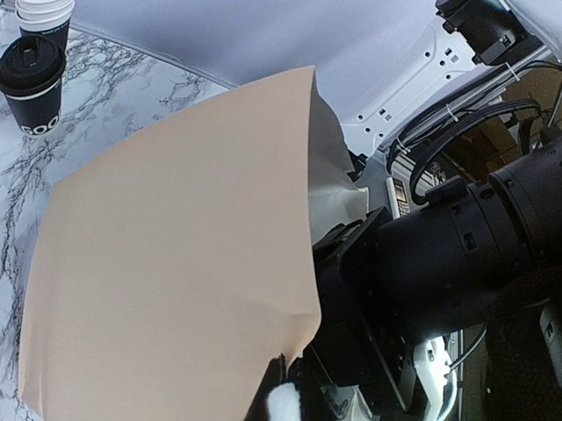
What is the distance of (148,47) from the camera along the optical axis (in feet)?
1.575

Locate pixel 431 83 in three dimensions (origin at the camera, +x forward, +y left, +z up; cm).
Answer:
(27.6, -15.9, 14.5)

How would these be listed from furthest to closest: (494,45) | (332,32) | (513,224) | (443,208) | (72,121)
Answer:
(332,32) > (72,121) > (494,45) > (443,208) > (513,224)

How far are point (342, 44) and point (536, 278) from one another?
1.698 feet

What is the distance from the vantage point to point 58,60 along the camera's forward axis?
8.96 inches

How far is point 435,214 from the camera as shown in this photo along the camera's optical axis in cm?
10.0

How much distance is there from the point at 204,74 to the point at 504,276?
54.5cm

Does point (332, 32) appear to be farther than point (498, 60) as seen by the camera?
Yes

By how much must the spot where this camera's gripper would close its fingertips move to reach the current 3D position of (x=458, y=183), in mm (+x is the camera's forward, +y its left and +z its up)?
(7, -65, 66)

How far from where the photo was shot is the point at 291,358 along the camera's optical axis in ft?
0.295

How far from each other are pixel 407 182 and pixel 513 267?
650mm

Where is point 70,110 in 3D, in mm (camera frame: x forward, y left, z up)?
(329, 309, 151)

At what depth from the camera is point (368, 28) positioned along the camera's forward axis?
43.4 centimetres

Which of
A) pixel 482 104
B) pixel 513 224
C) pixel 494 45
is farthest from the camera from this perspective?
pixel 482 104

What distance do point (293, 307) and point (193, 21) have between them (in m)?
0.545

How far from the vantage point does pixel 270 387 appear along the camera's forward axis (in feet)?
0.238

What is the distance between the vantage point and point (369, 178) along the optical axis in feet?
2.003

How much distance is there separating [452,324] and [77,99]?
0.493 meters

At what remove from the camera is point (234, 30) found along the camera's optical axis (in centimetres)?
45.9

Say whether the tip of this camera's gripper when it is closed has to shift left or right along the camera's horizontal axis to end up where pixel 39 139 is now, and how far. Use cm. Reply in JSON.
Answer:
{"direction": "left", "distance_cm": 33.3}

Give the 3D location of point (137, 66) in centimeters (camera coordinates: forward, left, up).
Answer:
(41.3, 25.2, 25.3)

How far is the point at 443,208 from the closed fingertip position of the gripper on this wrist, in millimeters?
80

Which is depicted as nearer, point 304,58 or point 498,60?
point 498,60

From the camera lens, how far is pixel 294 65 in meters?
0.525

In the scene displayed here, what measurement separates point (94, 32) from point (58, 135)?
0.792 ft

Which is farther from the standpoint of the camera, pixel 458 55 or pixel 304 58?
pixel 304 58
